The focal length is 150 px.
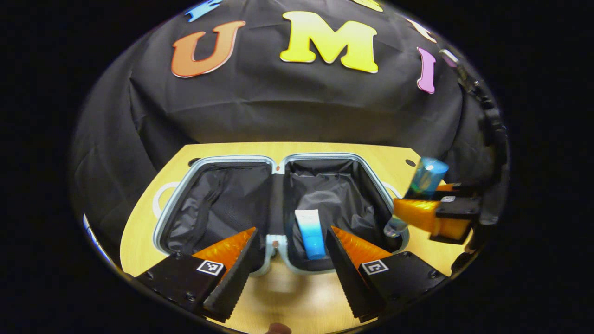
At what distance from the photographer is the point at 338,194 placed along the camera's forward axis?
13.33 inches

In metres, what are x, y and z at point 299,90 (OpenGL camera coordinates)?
(0.011, 0.290, -0.416)

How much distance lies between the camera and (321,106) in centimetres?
46.1

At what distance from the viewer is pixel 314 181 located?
0.37 m

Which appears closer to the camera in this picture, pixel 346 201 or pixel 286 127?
pixel 346 201

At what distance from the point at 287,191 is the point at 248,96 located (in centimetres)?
37.3

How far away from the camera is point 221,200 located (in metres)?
0.27

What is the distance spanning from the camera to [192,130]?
465mm

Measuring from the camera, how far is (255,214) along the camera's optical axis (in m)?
0.25

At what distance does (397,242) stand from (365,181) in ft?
0.61

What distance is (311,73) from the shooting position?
37.4cm

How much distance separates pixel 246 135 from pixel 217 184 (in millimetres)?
285

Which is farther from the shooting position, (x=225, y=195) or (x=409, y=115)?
(x=409, y=115)

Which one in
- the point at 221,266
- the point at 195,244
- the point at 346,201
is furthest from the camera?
the point at 346,201

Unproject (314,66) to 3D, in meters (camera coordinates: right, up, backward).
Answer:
(0.059, 0.371, -0.358)

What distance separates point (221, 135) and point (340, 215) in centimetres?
50.8

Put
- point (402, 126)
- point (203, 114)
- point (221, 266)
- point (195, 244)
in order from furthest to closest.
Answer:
point (402, 126)
point (203, 114)
point (195, 244)
point (221, 266)

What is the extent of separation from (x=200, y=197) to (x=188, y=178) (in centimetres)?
6.1

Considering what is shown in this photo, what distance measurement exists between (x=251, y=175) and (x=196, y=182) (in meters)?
0.14

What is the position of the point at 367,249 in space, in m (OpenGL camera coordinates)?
(0.056, -0.072, -0.090)

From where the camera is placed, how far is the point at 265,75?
37.3 centimetres

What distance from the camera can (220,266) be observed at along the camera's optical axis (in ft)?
0.20
